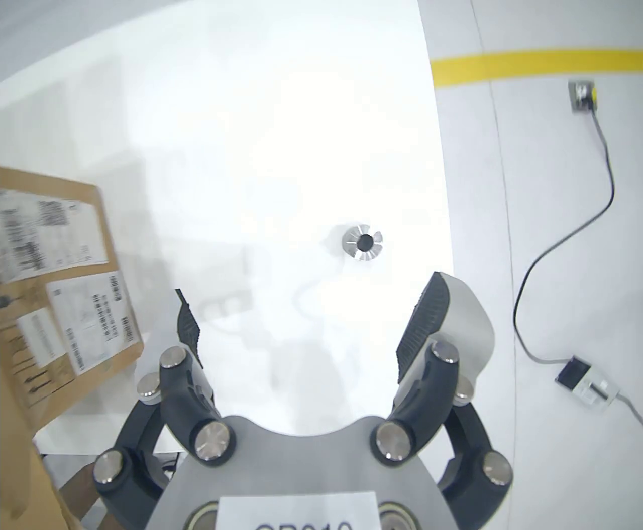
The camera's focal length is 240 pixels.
- the surface at (143, 182) camera distance: 30.0cm
- line length the surface at (346, 353) to the surface at (147, 286): 27.9cm
- the surface at (66, 407) observed depth: 21.4cm
- the surface at (488, 61) distance from viewpoint: 78.9cm
- measured depth of the surface at (253, 274): 31.2cm
- depth to the surface at (372, 137): 28.6cm
- the surface at (147, 286) depth from viewpoint: 31.8cm
